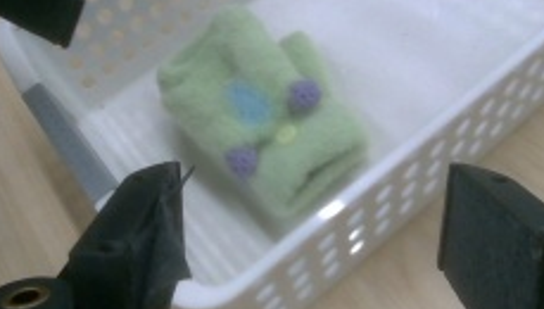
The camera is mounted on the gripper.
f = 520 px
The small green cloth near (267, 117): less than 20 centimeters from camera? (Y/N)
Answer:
N
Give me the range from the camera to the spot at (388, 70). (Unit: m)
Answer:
Roughly 0.307 meters
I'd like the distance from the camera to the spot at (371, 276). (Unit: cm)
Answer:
Roughly 23.9 centimeters
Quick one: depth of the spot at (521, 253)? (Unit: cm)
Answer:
Roughly 7.5 centimeters
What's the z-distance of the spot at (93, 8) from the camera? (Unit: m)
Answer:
Roughly 0.299 meters
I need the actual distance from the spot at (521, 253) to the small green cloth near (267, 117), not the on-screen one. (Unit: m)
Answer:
Roughly 0.180 meters
